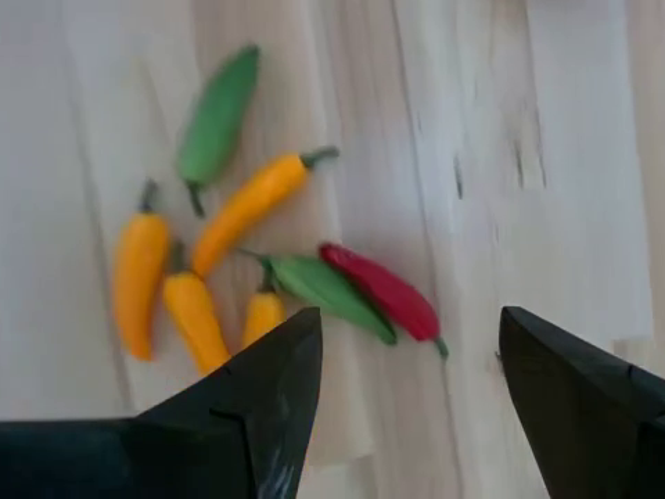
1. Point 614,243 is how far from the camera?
0.182 m
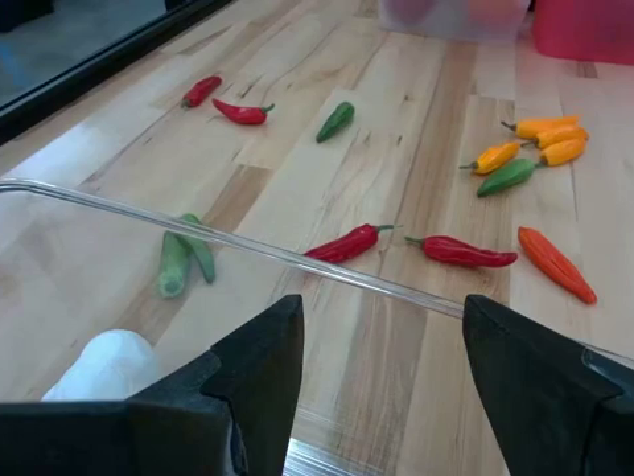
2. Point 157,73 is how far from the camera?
0.457 m
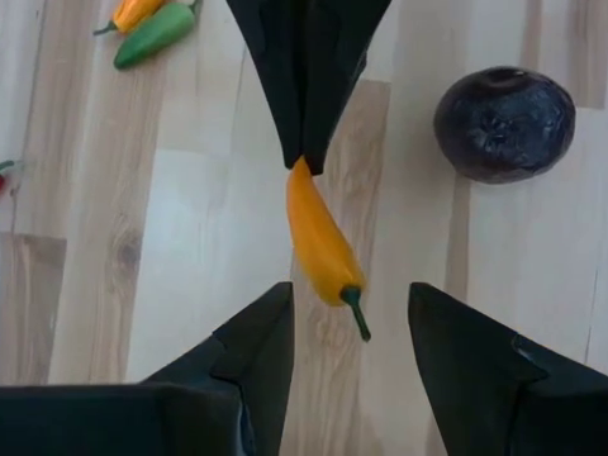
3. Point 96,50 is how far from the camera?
0.245 m
